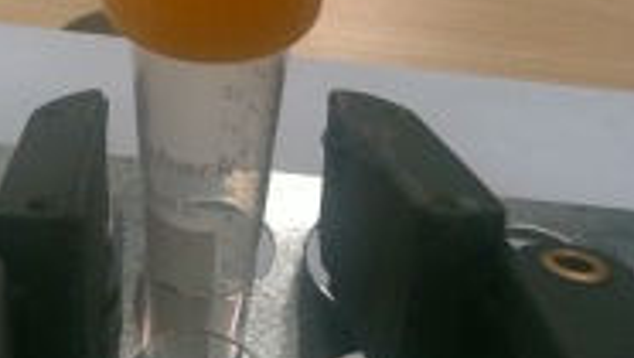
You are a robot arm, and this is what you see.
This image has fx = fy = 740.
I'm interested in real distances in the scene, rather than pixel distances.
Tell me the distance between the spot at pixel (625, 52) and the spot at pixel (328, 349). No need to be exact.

The real-world distance between the spot at pixel (625, 52) and the spot at pixel (328, 349) is approximately 26 cm.

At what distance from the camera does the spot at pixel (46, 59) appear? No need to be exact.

Measured from the camera, the spot at pixel (46, 59) is 23 cm away.

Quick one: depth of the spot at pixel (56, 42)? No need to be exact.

From the viewpoint of this photo, the spot at pixel (56, 42) is 23 cm away.

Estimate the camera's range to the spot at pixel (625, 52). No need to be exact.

The depth at the spot at pixel (625, 52) is 31 cm.

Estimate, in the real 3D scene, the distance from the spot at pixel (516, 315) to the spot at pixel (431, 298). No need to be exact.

Straight-line distance, the spot at pixel (516, 315) to the spot at pixel (431, 298): 1 cm.

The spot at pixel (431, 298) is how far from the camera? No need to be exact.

The spot at pixel (431, 298) has a depth from the camera of 8 cm.

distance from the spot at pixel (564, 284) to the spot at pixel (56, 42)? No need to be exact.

The estimated distance from the spot at pixel (56, 42) to the spot at pixel (564, 284) is 20 cm.

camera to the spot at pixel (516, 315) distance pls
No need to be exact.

The spot at pixel (516, 315) sits 8 cm from the camera.

